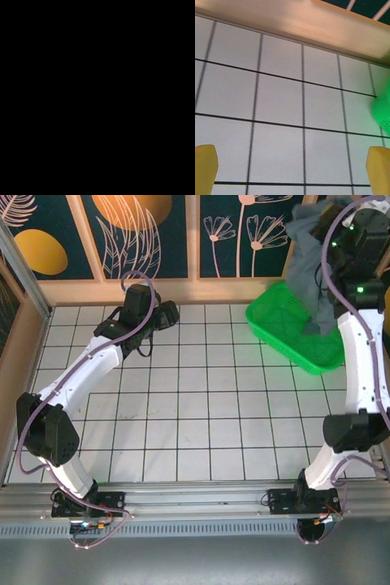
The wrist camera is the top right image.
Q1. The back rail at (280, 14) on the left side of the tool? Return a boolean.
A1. true

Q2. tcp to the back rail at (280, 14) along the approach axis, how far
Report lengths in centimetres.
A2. 37.4 cm

